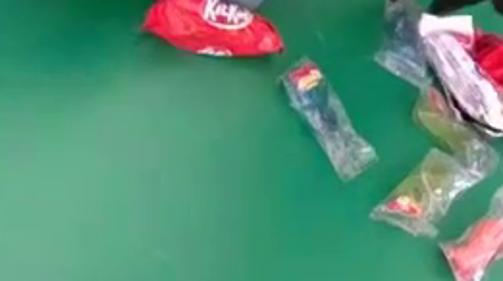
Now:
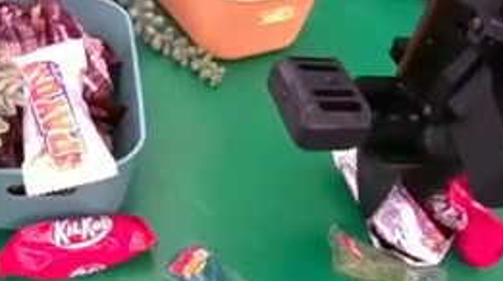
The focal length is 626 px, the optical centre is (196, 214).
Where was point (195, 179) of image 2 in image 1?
[320, 8]
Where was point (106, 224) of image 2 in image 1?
[248, 16]
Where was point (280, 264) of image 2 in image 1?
[373, 109]
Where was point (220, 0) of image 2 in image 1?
out of view
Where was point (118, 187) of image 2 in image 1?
out of view
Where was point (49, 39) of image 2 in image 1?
out of view
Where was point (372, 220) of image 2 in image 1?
[456, 96]
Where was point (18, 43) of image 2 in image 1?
out of view
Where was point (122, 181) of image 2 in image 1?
out of view
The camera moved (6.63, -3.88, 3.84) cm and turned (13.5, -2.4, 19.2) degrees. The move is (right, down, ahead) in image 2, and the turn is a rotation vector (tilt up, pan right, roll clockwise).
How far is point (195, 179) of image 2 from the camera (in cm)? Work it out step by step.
Match in image 1: (320, 8)
Lens distortion: small
With the camera's turn undone = (320, 8) rotated by (-13.5, 2.4, -19.2) degrees = (292, 127)
Disparity in x = 292 - 195 = 97 px
Pixels from centre = 292 - 196 = 96 px
Depth = (focal length * move right - pixels from centre * move ahead) / disparity = (626 * 6.63 - 96 * 3.84) / 97 = (4150.38 - 368.64) / 97 = 3781.74 / 97 = 39.0 cm
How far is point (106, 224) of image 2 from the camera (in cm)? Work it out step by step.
Match in image 1: (248, 16)
Lens distortion: small
With the camera's turn undone = (248, 16) rotated by (-13.5, 2.4, -19.2) degrees = (230, 157)
Disparity in x = 230 - 106 = 124 px
Pixels from centre = 230 - 196 = 34 px
Depth = (focal length * move right - pixels from centre * move ahead) / disparity = (626 * 6.63 - 34 * 3.84) / 124 = (4150.38 - 130.56) / 124 = 4019.82 / 124 = 32.4 cm
